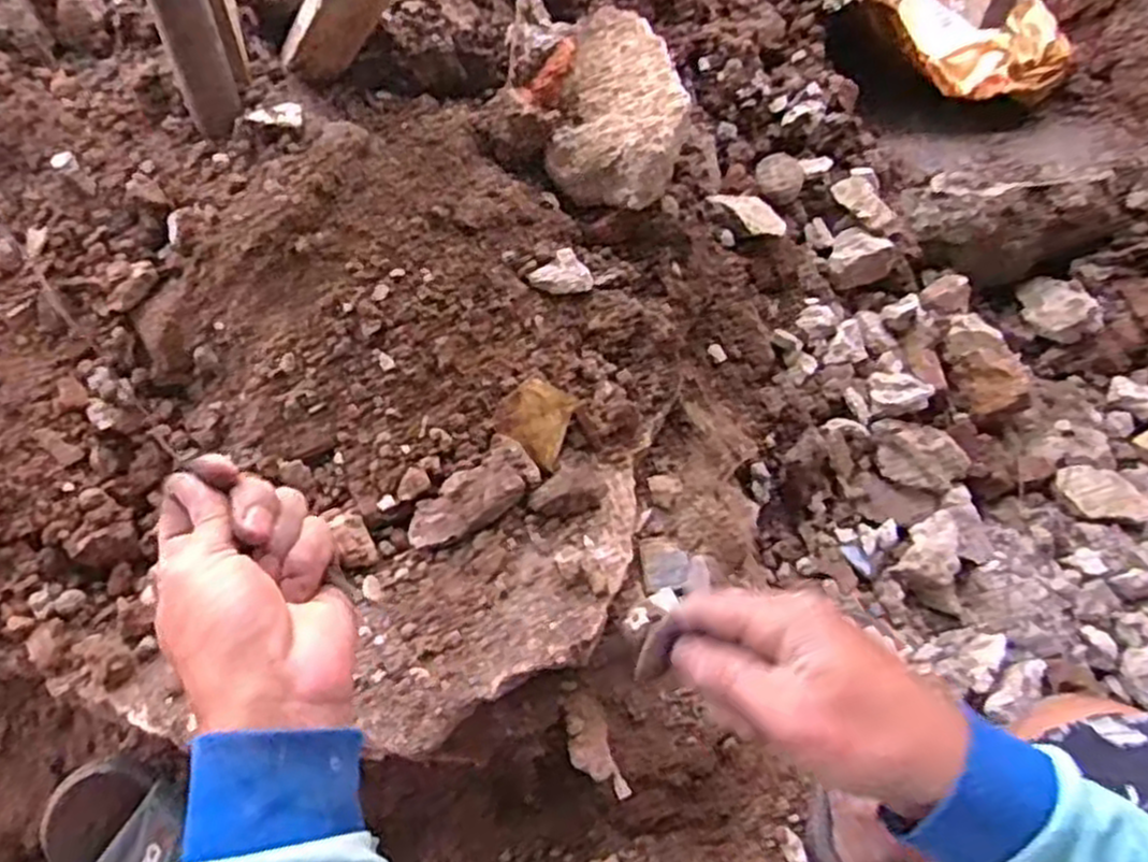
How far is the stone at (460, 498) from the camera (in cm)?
75.1
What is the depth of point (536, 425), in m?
0.79
